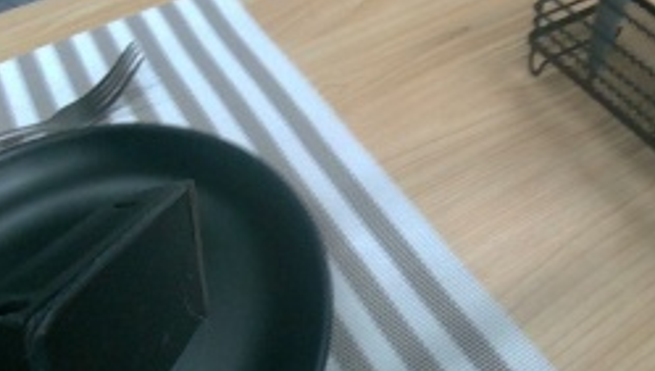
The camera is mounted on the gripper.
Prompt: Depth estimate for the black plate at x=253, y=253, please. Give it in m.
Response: Looks like 0.260 m.

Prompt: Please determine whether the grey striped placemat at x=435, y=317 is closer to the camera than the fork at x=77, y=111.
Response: Yes.

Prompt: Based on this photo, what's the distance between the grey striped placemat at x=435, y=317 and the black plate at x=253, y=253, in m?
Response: Estimated: 0.084 m.

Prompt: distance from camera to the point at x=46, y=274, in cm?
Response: Maybe 6.8 cm.

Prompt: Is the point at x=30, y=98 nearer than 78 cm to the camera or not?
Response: Yes.

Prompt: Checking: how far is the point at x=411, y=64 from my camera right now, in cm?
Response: 34.7 cm from the camera.

